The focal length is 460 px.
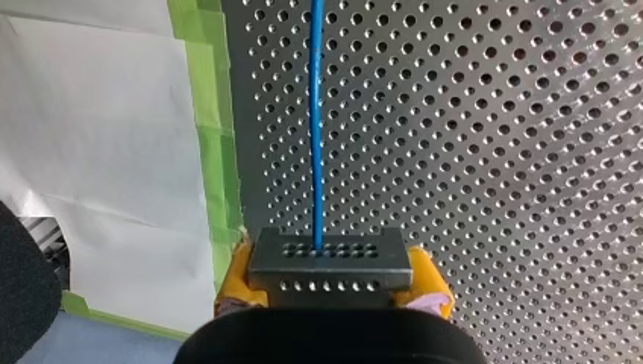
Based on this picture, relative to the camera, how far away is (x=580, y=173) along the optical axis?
368 mm

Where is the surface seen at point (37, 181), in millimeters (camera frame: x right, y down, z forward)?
(-378, -18, 605)

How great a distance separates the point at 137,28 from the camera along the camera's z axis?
410 mm

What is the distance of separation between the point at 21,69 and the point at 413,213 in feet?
1.42

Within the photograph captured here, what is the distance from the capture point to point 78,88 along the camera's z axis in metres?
0.48

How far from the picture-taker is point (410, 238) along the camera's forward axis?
453mm

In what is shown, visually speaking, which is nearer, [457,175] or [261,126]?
[457,175]

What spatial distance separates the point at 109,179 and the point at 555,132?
0.48 m

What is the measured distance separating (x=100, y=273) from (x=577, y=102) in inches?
24.97

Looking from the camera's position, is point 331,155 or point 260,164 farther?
point 260,164

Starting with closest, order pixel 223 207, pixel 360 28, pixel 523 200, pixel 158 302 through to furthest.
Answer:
pixel 360 28 < pixel 523 200 < pixel 223 207 < pixel 158 302

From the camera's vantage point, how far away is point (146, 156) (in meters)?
0.50

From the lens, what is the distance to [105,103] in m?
0.48

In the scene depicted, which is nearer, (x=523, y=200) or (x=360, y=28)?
(x=360, y=28)

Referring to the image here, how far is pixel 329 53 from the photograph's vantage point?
0.37 metres

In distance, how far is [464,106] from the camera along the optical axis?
14.32 inches

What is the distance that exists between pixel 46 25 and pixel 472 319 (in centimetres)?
51.7

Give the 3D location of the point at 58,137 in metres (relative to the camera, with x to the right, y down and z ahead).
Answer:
(-0.310, -0.067, 0.537)

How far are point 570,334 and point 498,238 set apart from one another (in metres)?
0.14

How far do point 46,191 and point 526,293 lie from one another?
0.60 meters

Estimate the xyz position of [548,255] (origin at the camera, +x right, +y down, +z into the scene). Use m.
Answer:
(0.206, 0.056, 0.421)

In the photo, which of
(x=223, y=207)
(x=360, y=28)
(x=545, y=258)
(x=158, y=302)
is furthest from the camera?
(x=158, y=302)

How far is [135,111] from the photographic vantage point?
469mm
